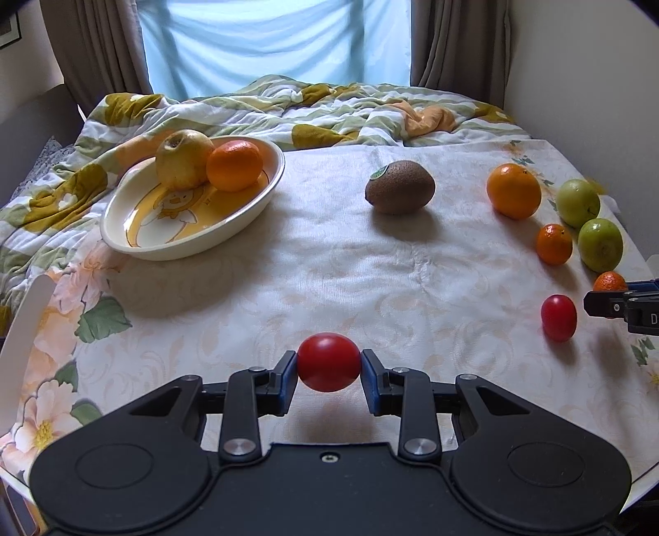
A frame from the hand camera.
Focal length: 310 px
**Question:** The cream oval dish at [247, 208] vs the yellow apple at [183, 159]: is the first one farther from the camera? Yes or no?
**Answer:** No.

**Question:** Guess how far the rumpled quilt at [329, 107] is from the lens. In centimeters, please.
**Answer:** I'd estimate 89.6 cm.

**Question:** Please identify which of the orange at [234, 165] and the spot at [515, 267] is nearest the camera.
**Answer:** I'd say the spot at [515, 267].

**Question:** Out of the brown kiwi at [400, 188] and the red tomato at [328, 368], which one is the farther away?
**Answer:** The brown kiwi is deeper.

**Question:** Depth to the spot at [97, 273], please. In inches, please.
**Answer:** Roughly 9.4 in from the viewpoint.

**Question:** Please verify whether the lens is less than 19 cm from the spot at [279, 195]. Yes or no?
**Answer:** No.

